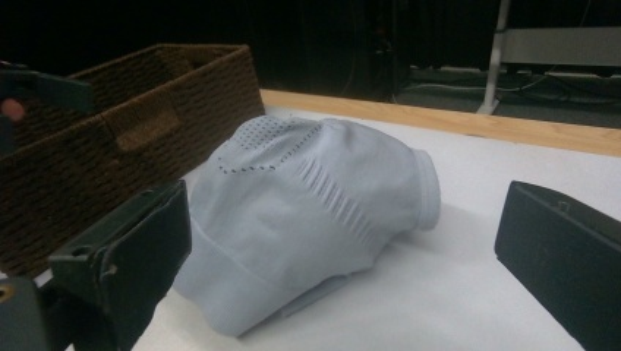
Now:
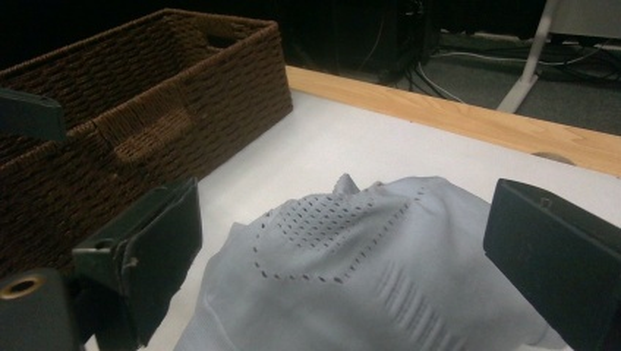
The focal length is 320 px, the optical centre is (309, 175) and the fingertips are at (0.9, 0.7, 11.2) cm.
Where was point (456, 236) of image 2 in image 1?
[353, 143]
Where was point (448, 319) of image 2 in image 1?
[345, 189]
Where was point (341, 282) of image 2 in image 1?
[274, 169]
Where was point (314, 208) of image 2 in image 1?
[255, 123]
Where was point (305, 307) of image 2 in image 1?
[253, 190]
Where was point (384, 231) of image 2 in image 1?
[304, 141]
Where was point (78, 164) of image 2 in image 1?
[88, 149]
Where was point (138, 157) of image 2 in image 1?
[135, 147]
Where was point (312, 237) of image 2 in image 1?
[255, 142]
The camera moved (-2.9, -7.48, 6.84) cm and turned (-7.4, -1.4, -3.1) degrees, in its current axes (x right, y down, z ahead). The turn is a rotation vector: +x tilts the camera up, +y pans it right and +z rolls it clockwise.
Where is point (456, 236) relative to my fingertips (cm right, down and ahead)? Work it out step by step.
Same point in image 1: (353, 143)
Lens distortion: small
With the camera's turn undone = (353, 143) rotated by (7.4, 1.4, 3.1) degrees = (365, 103)
Disparity in y = 103 - 236 = -133 px
Pixels from centre = 103 - 175 = -72 px
Depth = (focal length × move down - pixels from centre × move ahead) / disparity = (320 × (-7.48) - (-72) × 6.84) / (-133) = (-2393.6 - (-492.48)) / (-133) = -1901.12 / (-133) = 14.3 cm
Right of the camera = (x - centre x) × depth / focal length = (456 - 309) × 14.3 / 320 = 6.6 cm
Down from the camera = (y - centre y) × depth / focal length = (236 - 175) × 14.3 / 320 = 2.7 cm
Offset = (right, down, depth) - fingertips = (6.6, 2.7, 14.3) - (0.9, 0.7, 11.2) = (5.7, 2.0, 3.1) cm
Between the fingers? no
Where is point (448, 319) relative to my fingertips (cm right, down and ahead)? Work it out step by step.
Same point in image 1: (345, 189)
Lens distortion: small
With the camera's turn undone = (345, 189) rotated by (7.4, 1.4, 3.1) degrees = (353, 150)
Disparity in y = 150 - 319 = -169 px
Pixels from centre = 150 - 175 = -25 px
Depth = (focal length × move down - pixels from centre × move ahead) / disparity = (320 × (-7.48) - (-25) × 6.84) / (-169) = (-2393.6 - (-171)) / (-169) = -2222.6 / (-169) = 13.2 cm
Right of the camera = (x - centre x) × depth / focal length = (448 - 309) × 13.2 / 320 = 5.7 cm
Down from the camera = (y - centre y) × depth / focal length = (319 - 175) × 13.2 / 320 = 5.9 cm
Offset = (right, down, depth) - fingertips = (5.7, 5.9, 13.2) - (0.9, 0.7, 11.2) = (4.8, 5.2, 2.0) cm
Between the fingers? no
